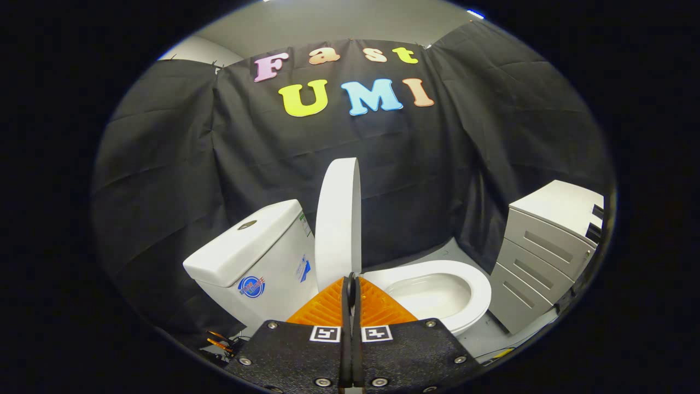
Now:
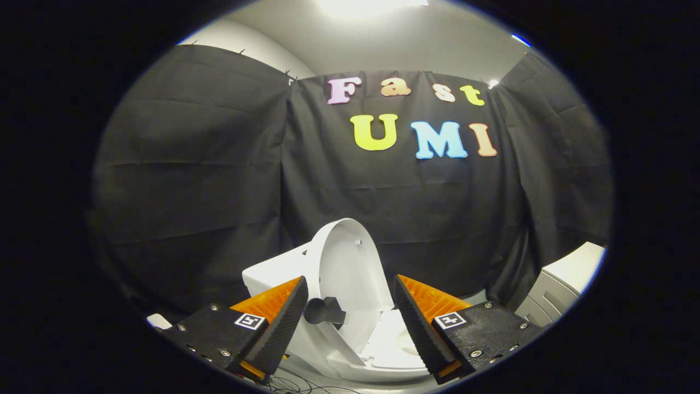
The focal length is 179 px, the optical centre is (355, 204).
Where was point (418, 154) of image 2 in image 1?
[351, 111]
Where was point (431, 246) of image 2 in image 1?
[384, 201]
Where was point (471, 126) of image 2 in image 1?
[405, 81]
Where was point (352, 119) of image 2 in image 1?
[280, 91]
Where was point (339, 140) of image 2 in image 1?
[269, 113]
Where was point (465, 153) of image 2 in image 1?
[400, 105]
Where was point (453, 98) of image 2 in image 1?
[384, 59]
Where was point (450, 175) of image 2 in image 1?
[388, 127]
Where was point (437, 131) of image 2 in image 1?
[369, 88]
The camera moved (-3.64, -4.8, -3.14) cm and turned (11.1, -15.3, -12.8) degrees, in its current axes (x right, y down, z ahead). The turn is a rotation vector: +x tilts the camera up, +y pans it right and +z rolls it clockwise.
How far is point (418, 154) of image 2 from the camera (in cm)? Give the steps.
Match in image 1: (351, 111)
Lens distortion: too large to triangulate
Depth ≈ 102.8 cm
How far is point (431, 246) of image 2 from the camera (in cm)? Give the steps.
Match in image 1: (384, 201)
Lens distortion: too large to triangulate
Depth ≈ 98.6 cm
